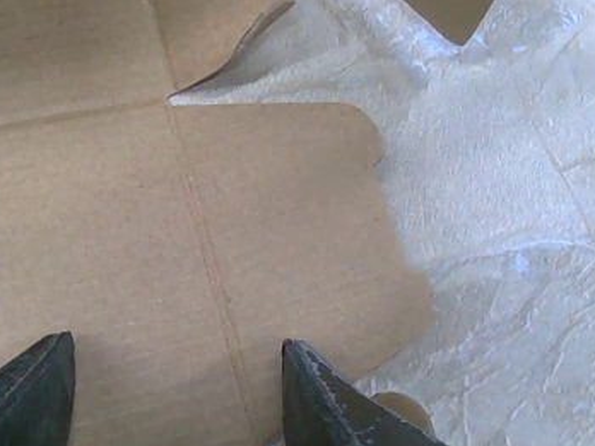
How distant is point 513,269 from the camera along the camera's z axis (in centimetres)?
18.0

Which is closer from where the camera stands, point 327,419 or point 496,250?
point 327,419

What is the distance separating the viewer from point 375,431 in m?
0.094

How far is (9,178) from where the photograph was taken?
0.153 meters

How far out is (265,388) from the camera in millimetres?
152

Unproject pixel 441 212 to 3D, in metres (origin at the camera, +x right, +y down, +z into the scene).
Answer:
(0.037, -0.003, 0.181)

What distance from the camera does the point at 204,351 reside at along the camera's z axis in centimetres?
15.1

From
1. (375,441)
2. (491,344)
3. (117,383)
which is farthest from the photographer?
(491,344)

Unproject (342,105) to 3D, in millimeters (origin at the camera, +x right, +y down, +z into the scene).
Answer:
(12, -31, 182)

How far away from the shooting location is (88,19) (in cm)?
17.0

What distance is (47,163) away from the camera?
6.14 inches

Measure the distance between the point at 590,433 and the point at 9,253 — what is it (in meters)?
0.147

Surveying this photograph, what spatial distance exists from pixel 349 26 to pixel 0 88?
3.79 inches

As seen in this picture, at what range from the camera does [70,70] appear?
16.5cm

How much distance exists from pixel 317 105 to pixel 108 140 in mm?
56

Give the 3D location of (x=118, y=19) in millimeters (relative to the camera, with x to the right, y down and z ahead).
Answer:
(-47, -53, 172)

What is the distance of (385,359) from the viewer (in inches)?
6.35

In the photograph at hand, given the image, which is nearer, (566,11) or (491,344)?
(491,344)

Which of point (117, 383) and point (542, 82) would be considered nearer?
point (117, 383)

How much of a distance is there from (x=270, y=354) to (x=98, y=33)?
3.67 inches

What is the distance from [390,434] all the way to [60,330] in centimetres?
8.4

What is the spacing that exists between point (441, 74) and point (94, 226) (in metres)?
0.106

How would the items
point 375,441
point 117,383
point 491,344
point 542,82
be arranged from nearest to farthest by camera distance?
point 375,441
point 117,383
point 491,344
point 542,82
